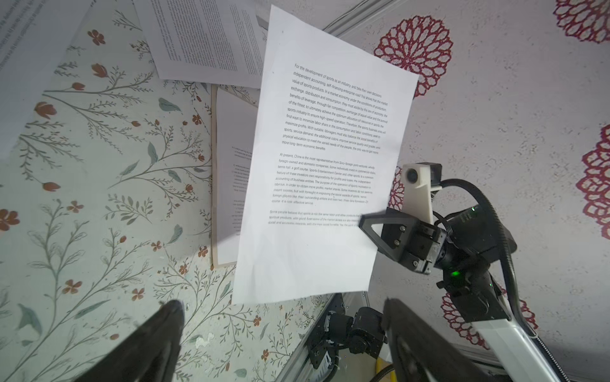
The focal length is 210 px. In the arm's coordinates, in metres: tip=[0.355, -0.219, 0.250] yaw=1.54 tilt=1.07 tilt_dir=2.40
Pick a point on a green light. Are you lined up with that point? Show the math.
Green light: pixel (456, 273)
Where the gripper would land if it went straight down: (118, 275)
Offset right in the image: about 0.367 m
Offset up in the image: about -0.009 m
Image right, in the arm's axes = (cos(yaw), sin(yaw)) = (cos(1.54), sin(1.54)) = (0.031, 1.000)
Image up, in the arm's axes = (-sin(yaw), cos(yaw)) = (-1.000, 0.031)
Move = offset right * image right + offset up * image up = 0.367 * (0.031, 1.000) + (-0.009) * (-1.000, 0.031) = (0.020, 0.367) m
Goal = tip + move = (0.355, -0.219) + (0.020, 0.367) = (0.375, 0.148) m
Length of the move = sqrt(0.020^2 + 0.367^2) = 0.368 m
Lined up (within 0.02 m)? 0.368 >= 0.02, so no
